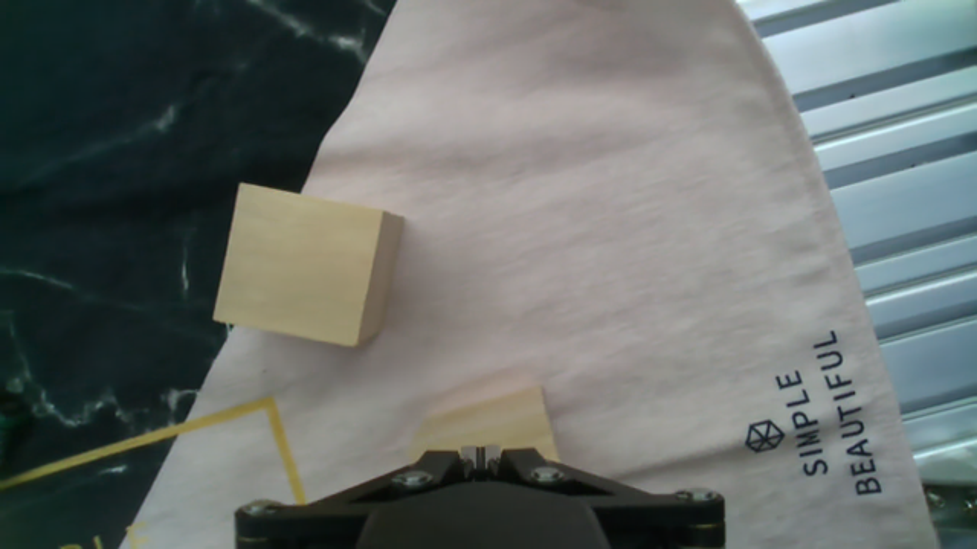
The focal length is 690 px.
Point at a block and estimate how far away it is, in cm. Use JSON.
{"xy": [310, 258], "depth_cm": 28.5}
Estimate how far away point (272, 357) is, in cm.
34.4
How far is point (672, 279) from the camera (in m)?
0.34
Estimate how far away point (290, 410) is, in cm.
34.5
